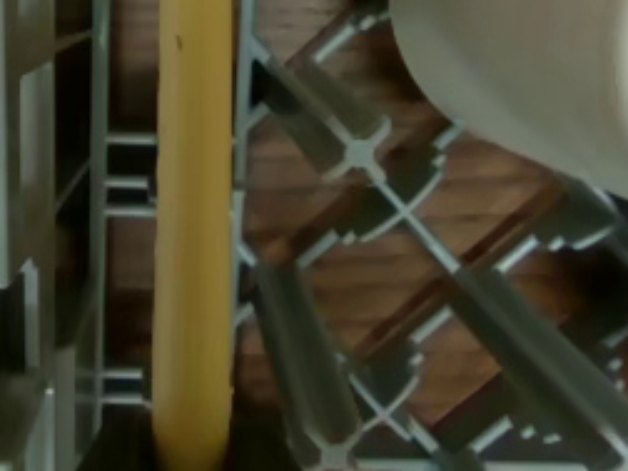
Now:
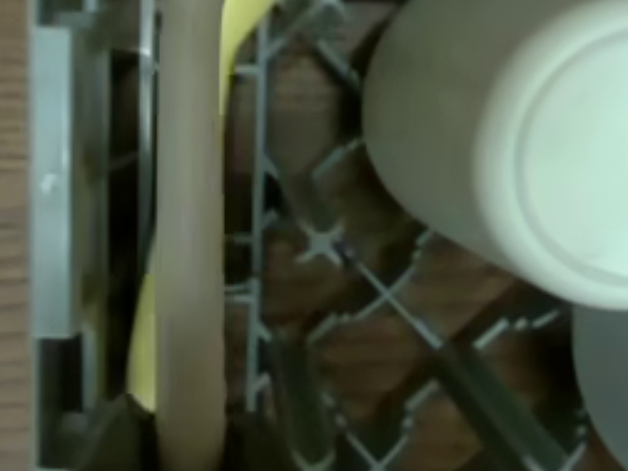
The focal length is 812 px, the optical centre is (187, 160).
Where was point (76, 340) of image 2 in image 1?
[15, 285]
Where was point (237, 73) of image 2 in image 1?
out of view
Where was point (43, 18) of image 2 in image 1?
out of view
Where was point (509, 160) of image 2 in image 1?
out of view
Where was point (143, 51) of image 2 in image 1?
out of view
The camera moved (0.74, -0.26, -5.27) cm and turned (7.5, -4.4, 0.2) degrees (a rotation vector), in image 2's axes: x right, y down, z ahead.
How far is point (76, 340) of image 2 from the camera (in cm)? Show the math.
In image 1: (15, 285)
Lens distortion: small
With the camera's turn undone = (15, 285) rotated by (-7.5, 4.4, -0.2) degrees = (76, 395)
Disparity in y = 395 - 340 = 55 px
Pixels from centre = 395 - 160 = 235 px
Depth = (focal length × move down - pixels from centre × move ahead) / disparity = (812 × (-0.26) - 235 × (-5.27)) / 55 = (-211.12 - (-1238.45)) / 55 = 1027.33 / 55 = 18.7 cm
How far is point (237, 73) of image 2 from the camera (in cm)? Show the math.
In image 1: out of view, so can't triangulate
Estimated depth ≈ 24.9 cm
